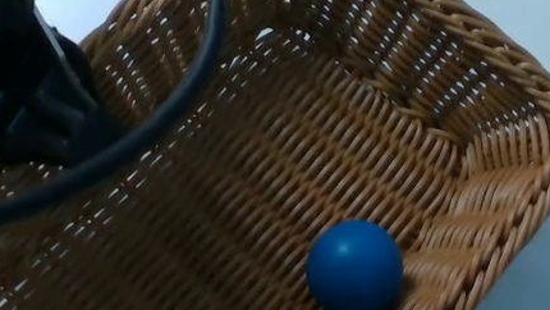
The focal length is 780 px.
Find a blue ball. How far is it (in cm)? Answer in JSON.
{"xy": [356, 258], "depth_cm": 33.7}
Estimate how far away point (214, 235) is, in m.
0.377
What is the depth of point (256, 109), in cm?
40.1
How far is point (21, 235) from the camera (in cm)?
37.0
